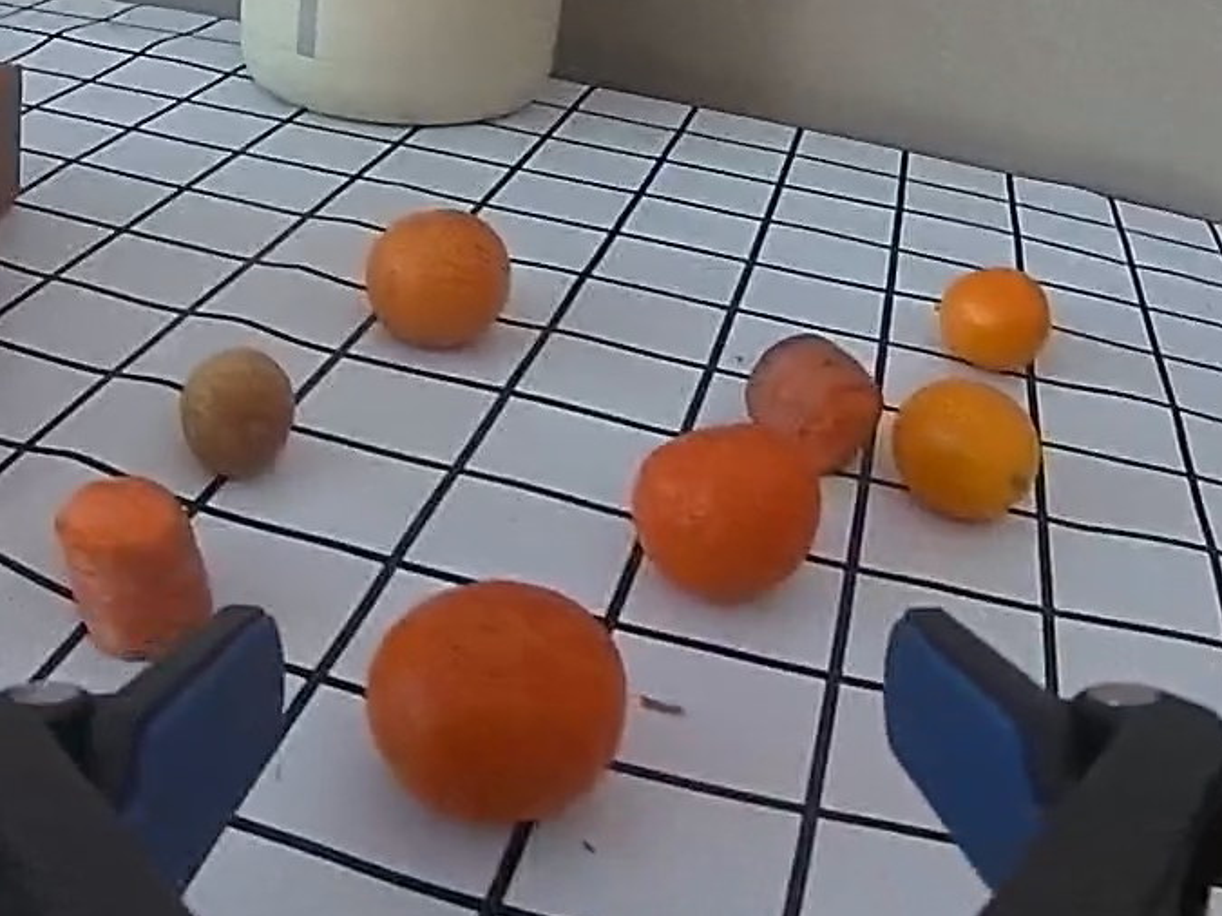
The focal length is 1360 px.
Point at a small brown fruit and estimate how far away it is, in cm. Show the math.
Location: (236, 402)
Opposite edges: (238, 348), (238, 477)
Apparent size = 477 - 348 = 129 px
Physical size ≈ 2.9 cm
Distance = focal length × physical size / apparent size = 1360 × 2.9 / 129 = 30.6 cm
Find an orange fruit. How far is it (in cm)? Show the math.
Location: (496, 688)
Opposite edges: (364, 702), (625, 702)
Apparent size = 625 - 364 = 261 px
Physical size ≈ 4.2 cm
Distance = focal length × physical size / apparent size = 1360 × 4.2 / 261 = 21.9 cm
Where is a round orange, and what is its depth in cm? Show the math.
Location: (437, 272)
Opposite edges: (366, 279), (509, 279)
Apparent size = 509 - 366 = 143 px
Physical size ≈ 3.8 cm
Distance = focal length × physical size / apparent size = 1360 × 3.8 / 143 = 36.1 cm
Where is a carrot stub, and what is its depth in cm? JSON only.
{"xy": [125, 534], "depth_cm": 23.8}
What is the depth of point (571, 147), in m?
0.531
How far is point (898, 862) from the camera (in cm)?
22.0
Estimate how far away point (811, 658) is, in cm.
27.0
